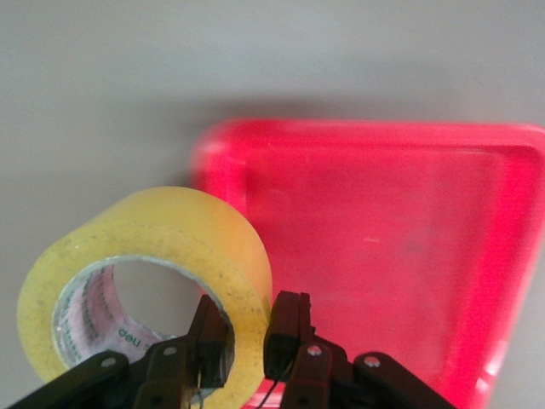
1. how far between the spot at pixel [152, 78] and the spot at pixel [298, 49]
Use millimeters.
107 mm
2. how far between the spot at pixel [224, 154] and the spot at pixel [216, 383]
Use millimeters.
160 mm
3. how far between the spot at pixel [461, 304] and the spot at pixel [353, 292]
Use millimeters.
106 mm
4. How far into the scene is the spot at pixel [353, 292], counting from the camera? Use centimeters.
30.3 cm
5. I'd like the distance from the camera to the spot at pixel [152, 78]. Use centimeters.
23.8 cm
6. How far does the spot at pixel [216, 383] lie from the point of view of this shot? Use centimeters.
11.7 cm
